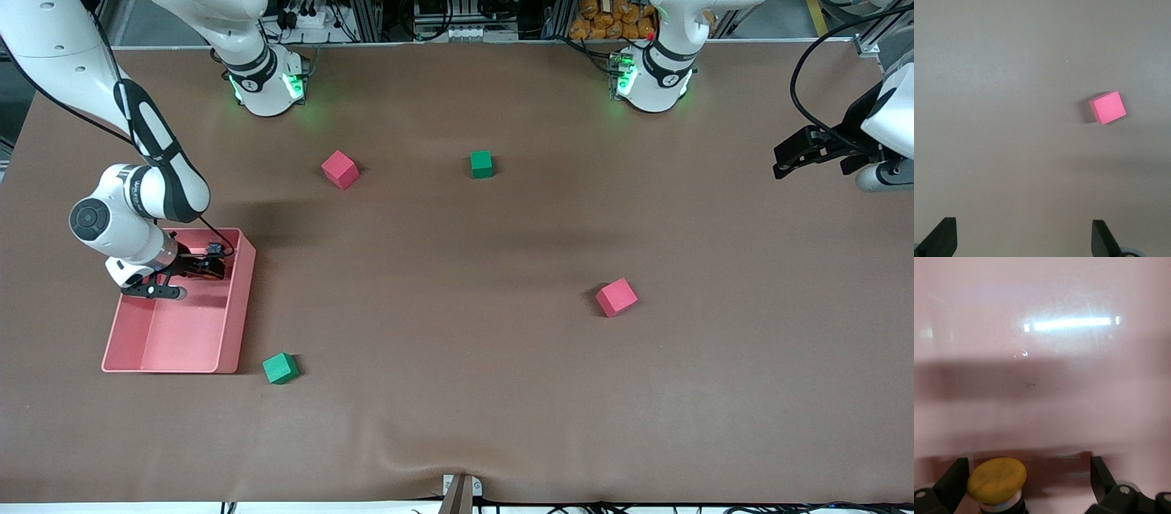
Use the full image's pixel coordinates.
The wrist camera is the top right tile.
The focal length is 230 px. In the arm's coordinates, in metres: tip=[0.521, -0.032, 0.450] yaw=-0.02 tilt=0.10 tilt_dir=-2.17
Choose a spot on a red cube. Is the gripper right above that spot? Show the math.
Red cube: pixel (1108, 107)
Where the gripper would land: (1045, 138)
Error right in the image ≈ 0.148 m
Error up in the image ≈ 0.081 m
Image right, in the arm's axes = (cos(yaw), sin(yaw)) = (cos(-0.02), sin(-0.02)) = (1.000, -0.020)
Image up, in the arm's axes = (-sin(yaw), cos(yaw)) = (0.020, 1.000)
Move = error right × image right + error up × image up = 0.148 × (1.000, -0.020) + 0.081 × (0.020, 1.000) = (0.150, 0.078) m
Goal = tip + move = (0.521, -0.032) + (0.150, 0.078) = (0.671, 0.046) m
Length of the move = √(0.150² + 0.078²) = 0.169 m
Lined up (within 0.02 m)? 0.169 ≥ 0.02, so no
